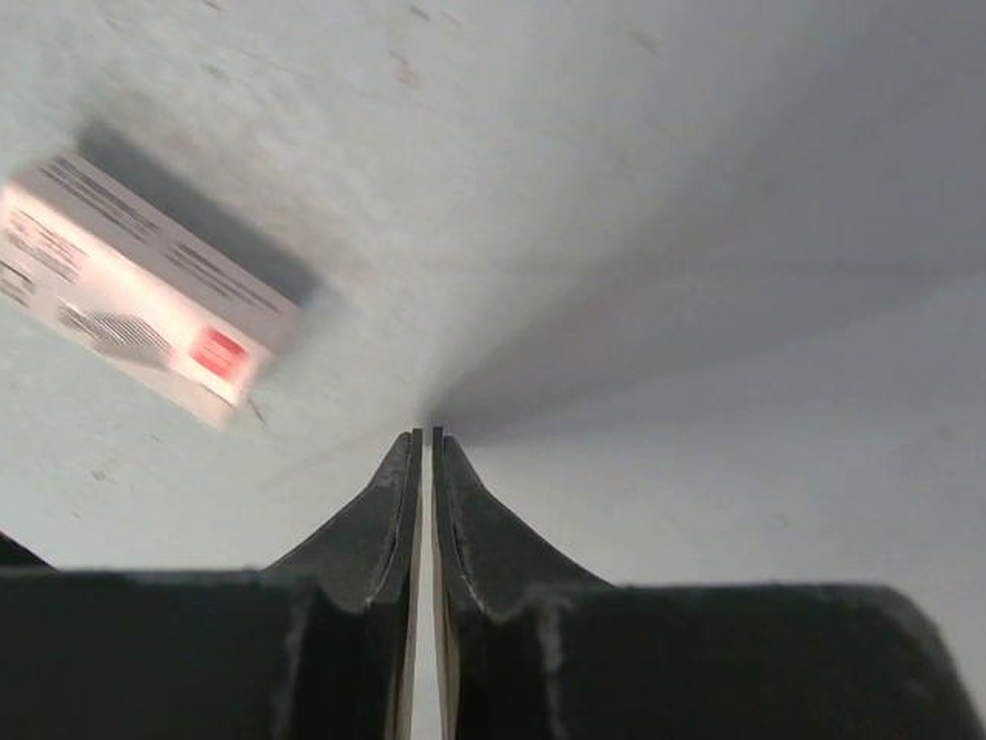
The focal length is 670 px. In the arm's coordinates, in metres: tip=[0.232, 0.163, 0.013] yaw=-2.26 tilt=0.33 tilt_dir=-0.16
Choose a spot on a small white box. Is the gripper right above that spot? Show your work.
Small white box: at (107, 270)
Where the gripper would land: (429, 431)
Gap right in the image ~ -0.056 m
Gap up in the image ~ 0.046 m
Image right, in the arm's axes = (cos(yaw), sin(yaw)) = (cos(-2.26), sin(-2.26)) = (-0.636, -0.772)
Image up, in the arm's axes = (-sin(yaw), cos(yaw)) = (0.772, -0.636)
Move = gap right * image right + gap up * image up = -0.056 * (-0.636, -0.772) + 0.046 * (0.772, -0.636) = (0.071, 0.014) m
Goal = tip + move = (0.232, 0.163) + (0.071, 0.014) = (0.303, 0.177) m
Length of the move = sqrt(0.071**2 + 0.014**2) = 0.072 m
Lined up (within 0.02 m)? 0.072 >= 0.02, so no
